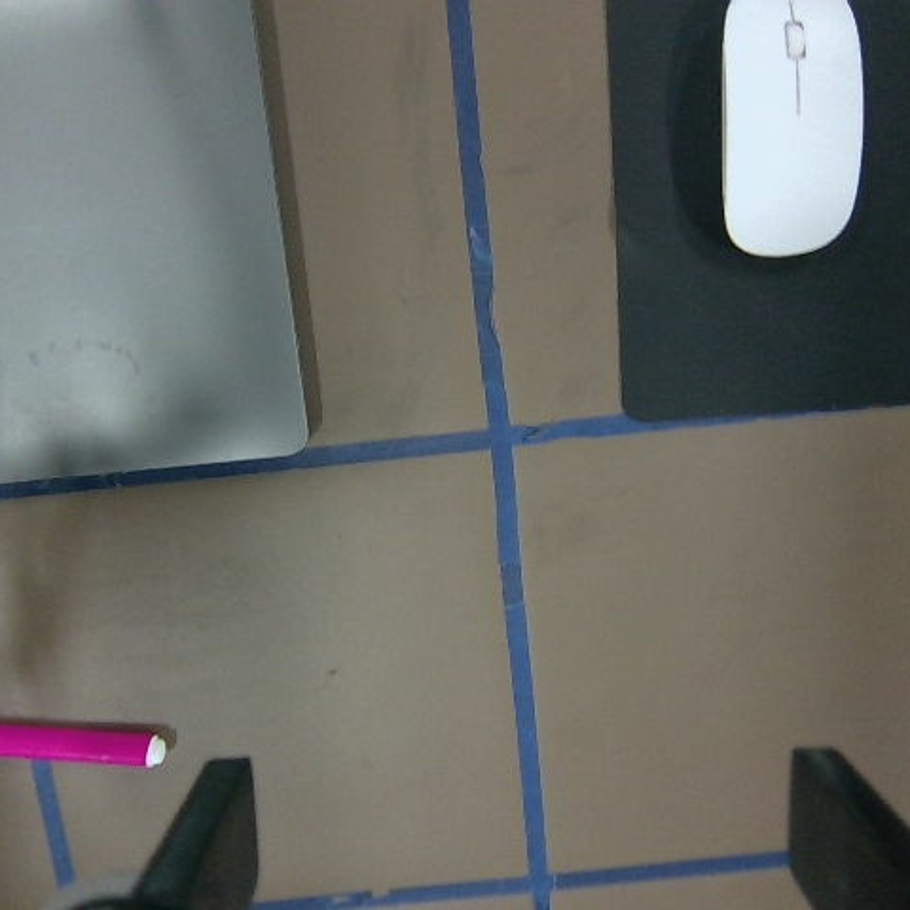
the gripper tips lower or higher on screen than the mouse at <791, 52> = lower
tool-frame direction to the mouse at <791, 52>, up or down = up
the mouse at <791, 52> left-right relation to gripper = right
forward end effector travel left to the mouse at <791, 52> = 0.226 m
